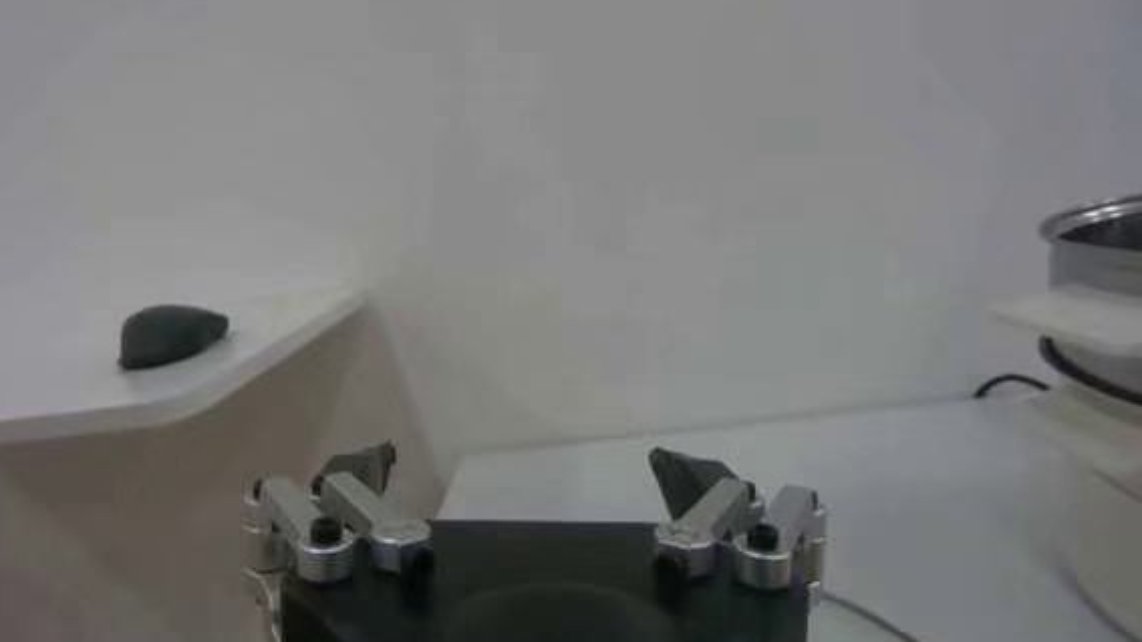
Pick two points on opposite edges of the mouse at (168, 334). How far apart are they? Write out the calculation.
Actual span ≈ 8.7 cm
Endpoints: (122, 342), (229, 324)
Apparent span = √((229 - 122)² + (342 - 324)²) = 109 px
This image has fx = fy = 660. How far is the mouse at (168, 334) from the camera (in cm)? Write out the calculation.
Distance = focal length × actual span / apparent span = 660 × 8.7 / 109 = 52.7 cm
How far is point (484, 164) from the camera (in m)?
0.68
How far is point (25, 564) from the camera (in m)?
0.85
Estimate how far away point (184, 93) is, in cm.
68.5
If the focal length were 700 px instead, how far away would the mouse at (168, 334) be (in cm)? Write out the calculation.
Distance = focal length × actual span / apparent span = 700 × 8.7 / 109 = 55.9 cm
